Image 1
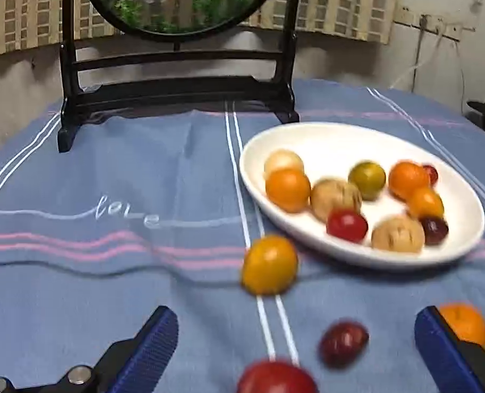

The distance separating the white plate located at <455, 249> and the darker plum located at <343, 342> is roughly 13 centimeters.
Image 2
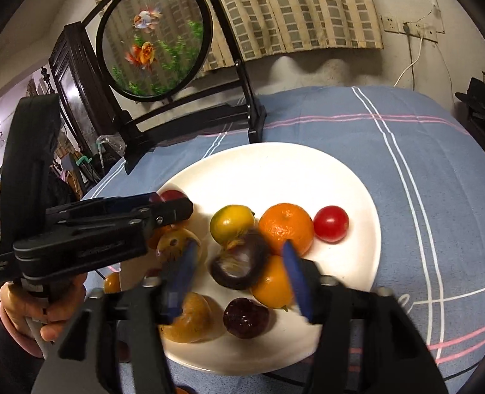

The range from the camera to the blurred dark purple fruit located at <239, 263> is 10 centimeters.
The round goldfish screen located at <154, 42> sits 27 centimeters from the camera.
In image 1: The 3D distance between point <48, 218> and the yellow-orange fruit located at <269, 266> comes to 22 centimeters.
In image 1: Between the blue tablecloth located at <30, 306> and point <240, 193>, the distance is 22 centimeters.
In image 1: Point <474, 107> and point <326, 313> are 136 centimeters apart.
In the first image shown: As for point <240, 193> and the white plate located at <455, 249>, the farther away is point <240, 193>.
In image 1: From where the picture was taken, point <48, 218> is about 28 centimeters away.
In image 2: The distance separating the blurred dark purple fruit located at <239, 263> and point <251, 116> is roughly 28 centimeters.
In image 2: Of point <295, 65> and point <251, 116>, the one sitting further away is point <295, 65>.
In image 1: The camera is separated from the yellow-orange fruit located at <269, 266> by 21 centimeters.
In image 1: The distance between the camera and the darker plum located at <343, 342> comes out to 17 centimeters.
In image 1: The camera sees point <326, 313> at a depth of 21 centimeters.
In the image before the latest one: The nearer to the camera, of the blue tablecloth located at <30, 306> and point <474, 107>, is the blue tablecloth located at <30, 306>.
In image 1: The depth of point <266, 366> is 14 centimeters.
